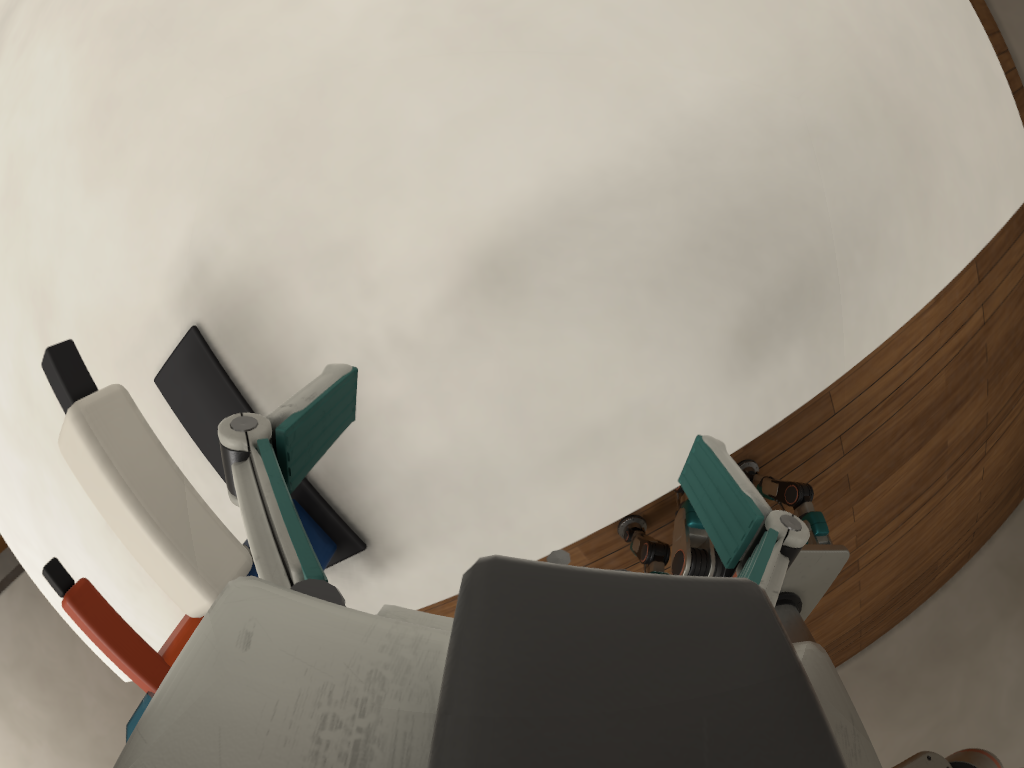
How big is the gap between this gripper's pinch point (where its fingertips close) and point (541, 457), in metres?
0.101

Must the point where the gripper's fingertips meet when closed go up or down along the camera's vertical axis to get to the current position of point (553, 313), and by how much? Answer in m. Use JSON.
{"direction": "up", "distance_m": 0.058}

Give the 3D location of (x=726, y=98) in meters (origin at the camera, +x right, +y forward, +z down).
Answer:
(0.127, 0.188, -0.169)

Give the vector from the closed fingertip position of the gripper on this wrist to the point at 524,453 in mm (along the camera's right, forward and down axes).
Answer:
(2, 96, 26)

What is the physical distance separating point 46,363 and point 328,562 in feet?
0.796

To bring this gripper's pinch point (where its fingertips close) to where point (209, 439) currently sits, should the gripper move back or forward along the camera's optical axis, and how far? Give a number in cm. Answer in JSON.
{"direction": "forward", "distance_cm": 9.7}

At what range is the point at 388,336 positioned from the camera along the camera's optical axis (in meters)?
0.245

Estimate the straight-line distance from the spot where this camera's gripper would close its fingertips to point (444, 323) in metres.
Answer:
0.099

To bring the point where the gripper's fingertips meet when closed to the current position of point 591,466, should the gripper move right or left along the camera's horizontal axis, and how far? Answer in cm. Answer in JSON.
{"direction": "right", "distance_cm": 4.5}

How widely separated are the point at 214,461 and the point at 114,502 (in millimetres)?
125

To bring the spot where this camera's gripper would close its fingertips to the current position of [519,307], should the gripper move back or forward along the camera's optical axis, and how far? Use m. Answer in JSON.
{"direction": "forward", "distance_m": 0.065}

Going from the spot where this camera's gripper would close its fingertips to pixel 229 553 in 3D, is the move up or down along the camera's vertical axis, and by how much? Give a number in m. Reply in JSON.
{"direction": "down", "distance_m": 0.081}

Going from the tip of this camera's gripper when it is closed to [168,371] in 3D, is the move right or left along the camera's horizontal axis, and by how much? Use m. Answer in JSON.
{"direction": "left", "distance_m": 0.271}

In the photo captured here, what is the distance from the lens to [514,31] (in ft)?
0.598

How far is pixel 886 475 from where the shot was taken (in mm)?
1228

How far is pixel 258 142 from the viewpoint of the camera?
0.671 ft

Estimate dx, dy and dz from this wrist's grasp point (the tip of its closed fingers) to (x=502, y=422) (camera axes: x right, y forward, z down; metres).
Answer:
(-0.012, 0.089, 0.006)

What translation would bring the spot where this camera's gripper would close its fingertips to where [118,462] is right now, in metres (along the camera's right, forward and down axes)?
(-0.217, -0.017, 0.024)

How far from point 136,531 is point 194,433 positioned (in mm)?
128

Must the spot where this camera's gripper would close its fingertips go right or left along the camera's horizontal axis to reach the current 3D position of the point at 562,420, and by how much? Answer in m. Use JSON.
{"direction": "right", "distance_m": 0.025}
